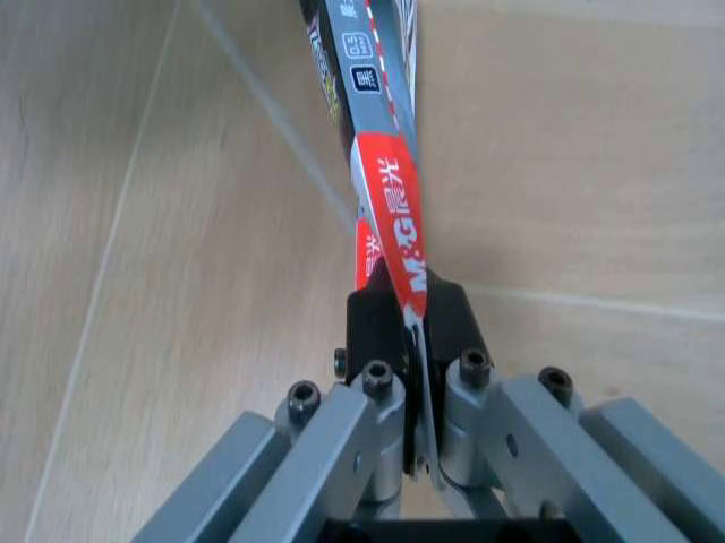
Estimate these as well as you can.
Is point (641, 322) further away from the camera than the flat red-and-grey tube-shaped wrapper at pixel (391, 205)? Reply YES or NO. YES
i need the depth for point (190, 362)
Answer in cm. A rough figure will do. 17
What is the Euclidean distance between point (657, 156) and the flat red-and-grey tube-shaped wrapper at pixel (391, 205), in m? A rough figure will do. 0.17
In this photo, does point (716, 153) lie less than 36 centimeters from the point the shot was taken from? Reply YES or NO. YES
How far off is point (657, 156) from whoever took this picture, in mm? 197
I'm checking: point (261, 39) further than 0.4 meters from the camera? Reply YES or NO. NO
